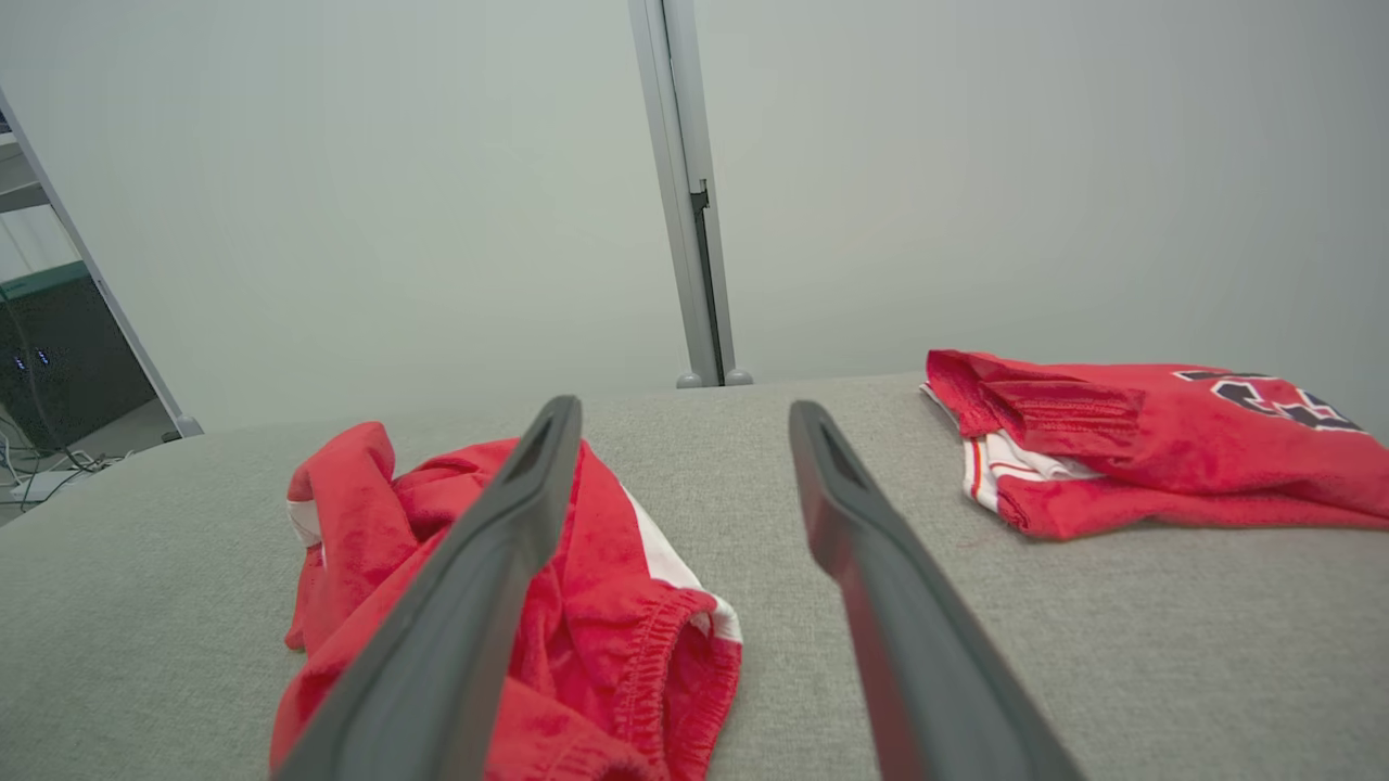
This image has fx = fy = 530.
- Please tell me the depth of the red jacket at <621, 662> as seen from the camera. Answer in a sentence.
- Seen from the camera, the red jacket at <621, 662> lies at a depth of 187 millimeters.
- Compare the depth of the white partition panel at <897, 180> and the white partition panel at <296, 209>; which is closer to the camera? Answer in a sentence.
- Between the white partition panel at <897, 180> and the white partition panel at <296, 209>, the one closer to the camera is the white partition panel at <897, 180>.
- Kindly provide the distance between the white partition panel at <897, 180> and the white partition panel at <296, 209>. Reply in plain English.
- Straight-line distance, the white partition panel at <897, 180> to the white partition panel at <296, 209>: 804 millimeters.
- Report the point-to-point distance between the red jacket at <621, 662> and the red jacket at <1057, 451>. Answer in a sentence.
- Between the red jacket at <621, 662> and the red jacket at <1057, 451>, the distance is 234 millimeters.
